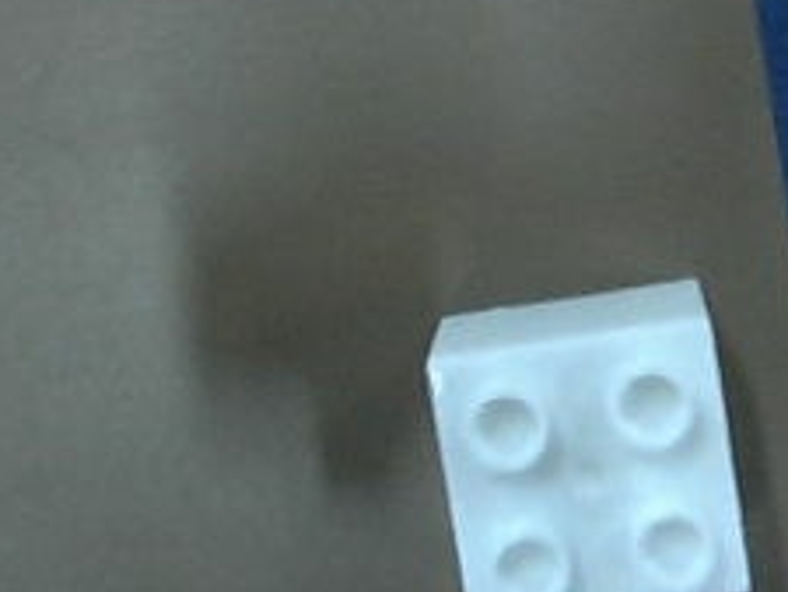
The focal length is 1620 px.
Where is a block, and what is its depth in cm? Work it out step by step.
Pixel: (576, 411)
Opposite edges: (447, 480), (727, 437)
Size in the image = sqrt((727 - 447)^2 + (480 - 437)^2) = 283 px
True size: about 3.2 cm
Depth = focal length * true size / size in the image = 1620 * 3.2 / 283 = 18.3 cm
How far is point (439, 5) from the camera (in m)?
0.192
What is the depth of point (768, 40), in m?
0.191
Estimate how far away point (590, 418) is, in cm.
18.0
